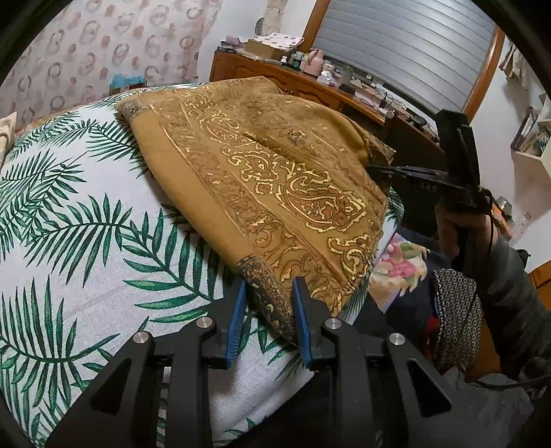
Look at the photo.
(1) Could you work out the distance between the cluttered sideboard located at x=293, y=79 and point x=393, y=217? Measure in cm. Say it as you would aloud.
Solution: one hundred thirty-nine centimetres
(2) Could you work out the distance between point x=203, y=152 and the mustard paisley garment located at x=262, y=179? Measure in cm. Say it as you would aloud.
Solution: five centimetres
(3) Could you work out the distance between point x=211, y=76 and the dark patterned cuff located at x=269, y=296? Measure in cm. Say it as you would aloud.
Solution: two hundred thirty-nine centimetres
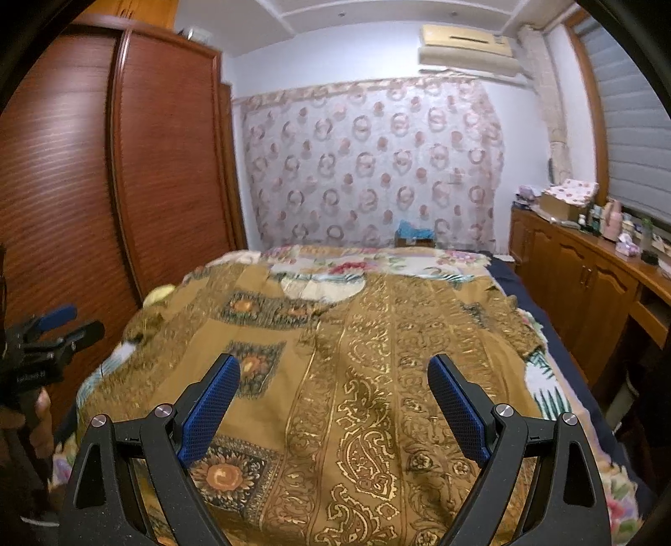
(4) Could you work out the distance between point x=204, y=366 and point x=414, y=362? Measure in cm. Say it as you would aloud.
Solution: twenty-seven centimetres
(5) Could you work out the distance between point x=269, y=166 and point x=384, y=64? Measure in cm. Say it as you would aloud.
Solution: one hundred thirty-eight centimetres
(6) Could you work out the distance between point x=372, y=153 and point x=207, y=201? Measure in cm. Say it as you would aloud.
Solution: one hundred thirty-eight centimetres
